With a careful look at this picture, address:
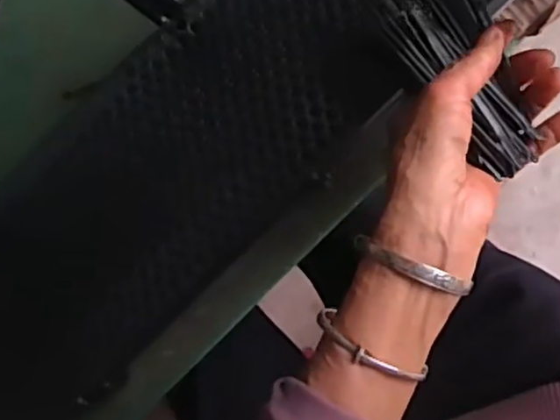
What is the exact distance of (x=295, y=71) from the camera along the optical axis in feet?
1.358

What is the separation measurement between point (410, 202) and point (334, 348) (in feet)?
0.265

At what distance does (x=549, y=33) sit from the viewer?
1.022 meters

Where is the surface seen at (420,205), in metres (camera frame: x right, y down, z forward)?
(0.068, -0.002, 0.314)

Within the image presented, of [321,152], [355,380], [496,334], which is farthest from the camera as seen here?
[496,334]

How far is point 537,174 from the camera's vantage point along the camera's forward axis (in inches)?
40.74

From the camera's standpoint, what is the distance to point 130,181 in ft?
1.424

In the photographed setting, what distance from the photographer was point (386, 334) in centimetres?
31.8

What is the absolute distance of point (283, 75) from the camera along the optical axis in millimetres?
415

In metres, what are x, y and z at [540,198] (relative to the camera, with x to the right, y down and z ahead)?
(0.415, -0.019, 1.028)

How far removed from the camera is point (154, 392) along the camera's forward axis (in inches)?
20.25

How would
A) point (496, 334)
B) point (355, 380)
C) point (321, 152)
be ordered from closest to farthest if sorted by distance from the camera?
point (355, 380)
point (321, 152)
point (496, 334)

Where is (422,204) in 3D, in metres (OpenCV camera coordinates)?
(0.069, -0.003, 0.314)

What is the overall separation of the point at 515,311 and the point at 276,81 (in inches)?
10.38

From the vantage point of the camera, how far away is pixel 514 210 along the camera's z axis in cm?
105.3

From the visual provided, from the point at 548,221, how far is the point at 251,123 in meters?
0.756

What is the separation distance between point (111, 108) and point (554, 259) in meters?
0.819

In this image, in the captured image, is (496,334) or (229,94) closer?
(229,94)

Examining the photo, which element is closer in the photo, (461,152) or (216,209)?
(461,152)

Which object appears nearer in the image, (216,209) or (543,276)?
(216,209)

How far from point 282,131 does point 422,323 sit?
15.7cm

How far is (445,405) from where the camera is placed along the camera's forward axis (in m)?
0.504

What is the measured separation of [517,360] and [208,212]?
264mm
